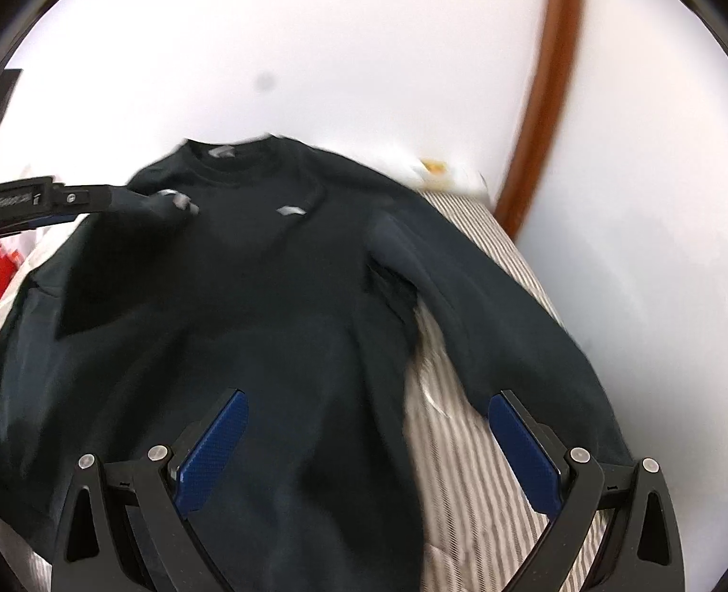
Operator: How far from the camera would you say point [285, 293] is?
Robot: 273 mm
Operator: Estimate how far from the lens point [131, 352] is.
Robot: 189 mm
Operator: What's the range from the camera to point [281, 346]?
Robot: 224 mm
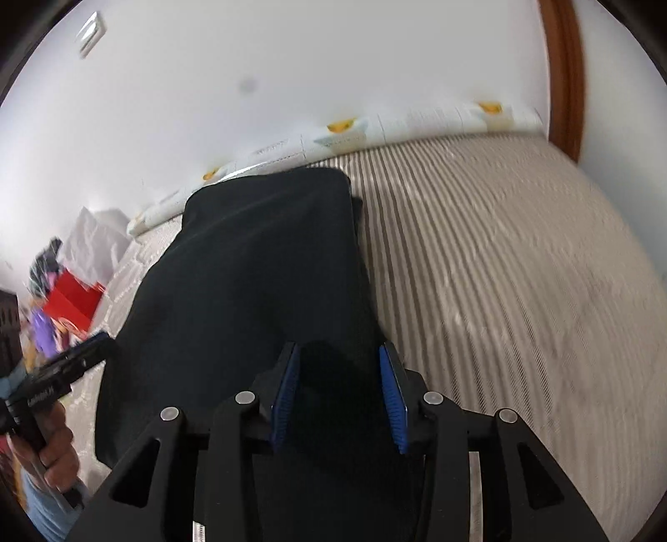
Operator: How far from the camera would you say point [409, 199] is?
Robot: 267 mm
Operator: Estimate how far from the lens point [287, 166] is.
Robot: 393 mm
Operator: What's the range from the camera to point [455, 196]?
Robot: 249 mm
